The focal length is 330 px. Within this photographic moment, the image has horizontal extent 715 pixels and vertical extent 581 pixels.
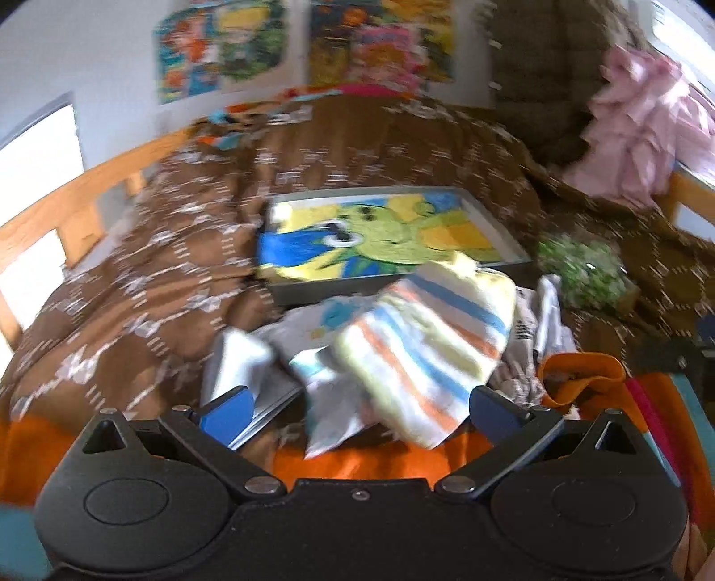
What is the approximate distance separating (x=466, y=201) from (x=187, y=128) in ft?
2.85

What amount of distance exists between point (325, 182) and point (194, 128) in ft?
2.07

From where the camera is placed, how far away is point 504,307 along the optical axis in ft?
0.89

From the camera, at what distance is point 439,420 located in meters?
0.22

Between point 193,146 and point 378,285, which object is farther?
point 193,146

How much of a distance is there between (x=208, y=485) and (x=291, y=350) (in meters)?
0.22

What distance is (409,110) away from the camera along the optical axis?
2.226ft

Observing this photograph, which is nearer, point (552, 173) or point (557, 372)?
point (557, 372)

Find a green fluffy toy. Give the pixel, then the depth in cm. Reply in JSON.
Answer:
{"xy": [581, 268], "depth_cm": 36.3}

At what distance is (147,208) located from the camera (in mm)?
499

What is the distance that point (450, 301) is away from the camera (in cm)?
27.7

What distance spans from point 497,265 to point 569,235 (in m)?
0.15

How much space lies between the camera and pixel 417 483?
0.06 metres

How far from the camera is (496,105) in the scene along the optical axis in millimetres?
792

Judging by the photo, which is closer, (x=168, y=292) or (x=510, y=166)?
(x=168, y=292)

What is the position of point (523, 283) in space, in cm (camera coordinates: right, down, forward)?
(22.1, -3.5, 42.0)

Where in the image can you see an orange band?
[581,371]

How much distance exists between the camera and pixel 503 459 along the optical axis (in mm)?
67

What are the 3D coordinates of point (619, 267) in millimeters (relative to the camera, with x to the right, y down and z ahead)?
(346, -55, 350)
